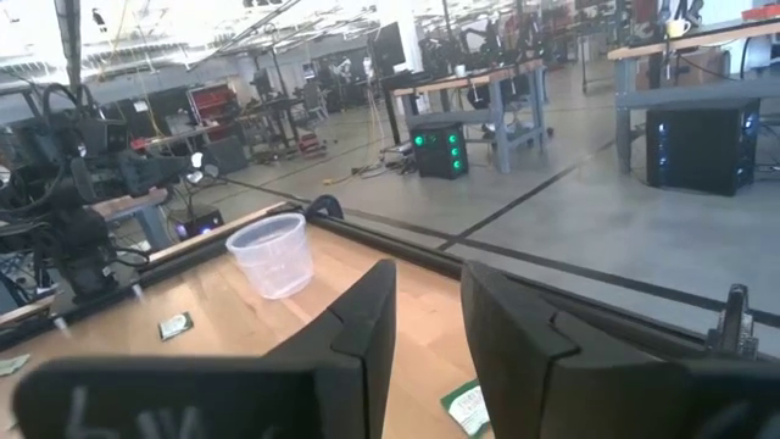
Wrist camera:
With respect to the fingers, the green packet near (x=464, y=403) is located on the right.
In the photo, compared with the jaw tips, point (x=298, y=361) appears lower.
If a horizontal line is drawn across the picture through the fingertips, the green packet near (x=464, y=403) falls below it.
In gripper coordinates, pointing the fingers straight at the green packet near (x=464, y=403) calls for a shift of 1.8 inches to the right and 7.0 inches down.
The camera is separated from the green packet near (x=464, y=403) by 11.6 inches.
